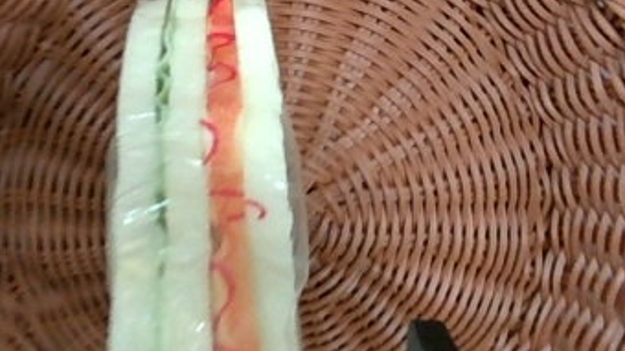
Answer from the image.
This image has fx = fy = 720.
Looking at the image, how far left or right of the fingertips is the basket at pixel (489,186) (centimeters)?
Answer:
10.4 centimeters right.
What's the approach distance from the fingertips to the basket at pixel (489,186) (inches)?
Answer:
4.5 inches.
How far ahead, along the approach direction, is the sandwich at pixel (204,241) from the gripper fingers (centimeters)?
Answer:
1.6 centimeters.
